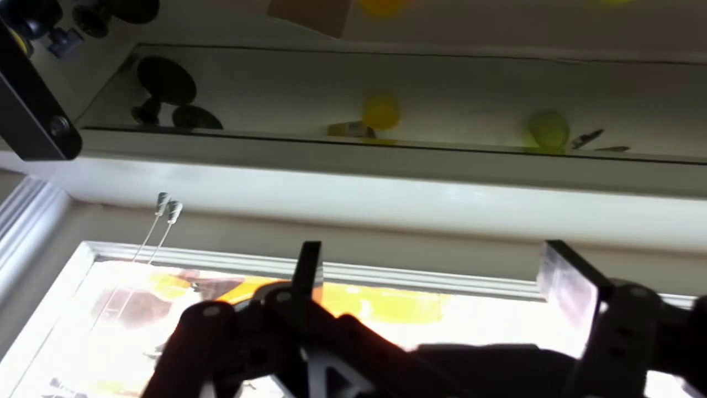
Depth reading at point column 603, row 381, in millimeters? roughly 75 millimeters
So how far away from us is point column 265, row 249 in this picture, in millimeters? roughly 429 millimeters
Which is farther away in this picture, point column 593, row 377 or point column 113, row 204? point column 113, row 204
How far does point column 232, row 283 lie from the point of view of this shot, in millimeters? roughly 428 millimeters
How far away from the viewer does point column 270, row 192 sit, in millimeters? roughly 411 millimeters
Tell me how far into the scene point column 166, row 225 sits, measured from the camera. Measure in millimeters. roughly 445 millimeters
